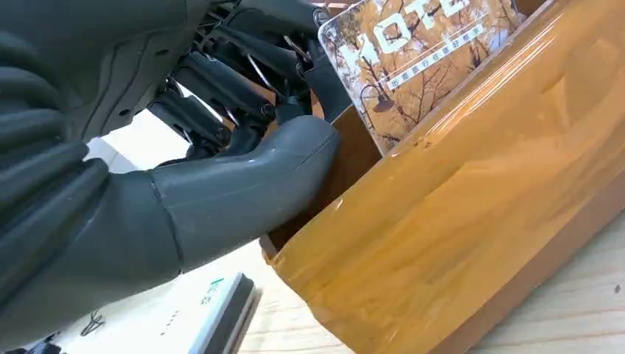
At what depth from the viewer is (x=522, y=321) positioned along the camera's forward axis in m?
0.110

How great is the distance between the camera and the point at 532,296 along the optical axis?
0.113 m

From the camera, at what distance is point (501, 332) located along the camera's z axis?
11.2cm

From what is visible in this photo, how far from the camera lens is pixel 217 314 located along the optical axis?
0.742ft

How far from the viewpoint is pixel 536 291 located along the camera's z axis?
0.113 meters

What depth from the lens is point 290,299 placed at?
0.222 m
